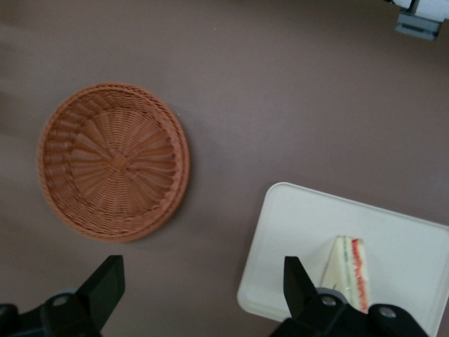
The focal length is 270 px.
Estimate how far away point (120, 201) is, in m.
0.54
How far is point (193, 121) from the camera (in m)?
0.54
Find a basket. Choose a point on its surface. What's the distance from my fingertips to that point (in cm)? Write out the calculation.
Where the fingertips would meet: pixel (206, 259), depth ~ 16.3 cm
Basket: pixel (114, 161), depth ~ 53.7 cm
Ahead = object depth - fingertip depth = 53.7 - 16.3 = 37.4 cm
Right of the fingertips ~ -20.9 cm
Down from the fingertips ~ -7.3 cm
Total distance = sqrt(ahead**2 + right**2 + down**2) = sqrt(37.4**2 + (-20.9)**2 + (-7.3)**2) = 43.5 cm
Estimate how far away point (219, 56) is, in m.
0.53
